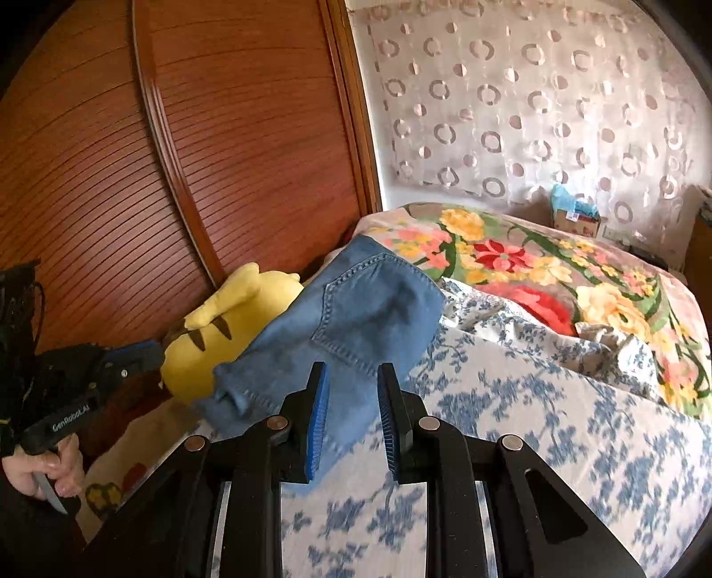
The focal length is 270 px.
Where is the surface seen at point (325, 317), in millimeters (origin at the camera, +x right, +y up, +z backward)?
(-29, -12, -275)

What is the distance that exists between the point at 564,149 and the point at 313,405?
1.827m

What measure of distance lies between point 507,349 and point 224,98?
776 millimetres

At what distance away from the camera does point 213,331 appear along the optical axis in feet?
1.540

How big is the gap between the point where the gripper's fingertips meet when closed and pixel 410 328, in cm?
13.9

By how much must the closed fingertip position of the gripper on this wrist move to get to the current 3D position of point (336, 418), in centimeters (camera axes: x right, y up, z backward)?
(-1.5, -5.2, -7.7)

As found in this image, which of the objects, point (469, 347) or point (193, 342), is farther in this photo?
point (193, 342)

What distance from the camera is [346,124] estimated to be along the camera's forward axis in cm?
86.2

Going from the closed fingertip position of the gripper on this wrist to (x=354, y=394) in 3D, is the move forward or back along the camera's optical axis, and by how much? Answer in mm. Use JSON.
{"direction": "forward", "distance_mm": 89}

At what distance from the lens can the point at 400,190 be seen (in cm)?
192.2

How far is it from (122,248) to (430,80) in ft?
5.845

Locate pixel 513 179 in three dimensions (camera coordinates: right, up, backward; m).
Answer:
(0.978, 0.777, -1.398)

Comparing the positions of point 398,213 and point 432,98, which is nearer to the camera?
point 398,213

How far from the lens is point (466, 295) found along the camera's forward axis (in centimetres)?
67.3

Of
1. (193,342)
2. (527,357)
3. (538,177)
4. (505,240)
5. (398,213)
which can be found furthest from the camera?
(538,177)

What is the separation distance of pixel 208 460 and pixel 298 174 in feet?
2.804

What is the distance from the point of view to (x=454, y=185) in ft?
5.429

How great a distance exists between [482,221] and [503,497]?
1124 mm

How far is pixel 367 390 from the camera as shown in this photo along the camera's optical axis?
0.730 feet

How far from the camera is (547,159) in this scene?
46.78 inches

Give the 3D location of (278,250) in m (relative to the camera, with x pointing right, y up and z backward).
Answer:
(-0.228, 0.164, -0.810)

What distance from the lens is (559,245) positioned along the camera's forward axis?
0.831 meters

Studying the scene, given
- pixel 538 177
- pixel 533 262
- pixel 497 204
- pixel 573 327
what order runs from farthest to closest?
1. pixel 497 204
2. pixel 538 177
3. pixel 533 262
4. pixel 573 327

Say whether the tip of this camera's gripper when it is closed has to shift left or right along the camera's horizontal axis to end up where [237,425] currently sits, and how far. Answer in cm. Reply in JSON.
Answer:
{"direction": "left", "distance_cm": 9.5}

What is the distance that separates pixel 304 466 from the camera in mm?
69

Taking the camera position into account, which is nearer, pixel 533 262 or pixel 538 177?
pixel 533 262

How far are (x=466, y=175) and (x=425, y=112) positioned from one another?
1.616 feet
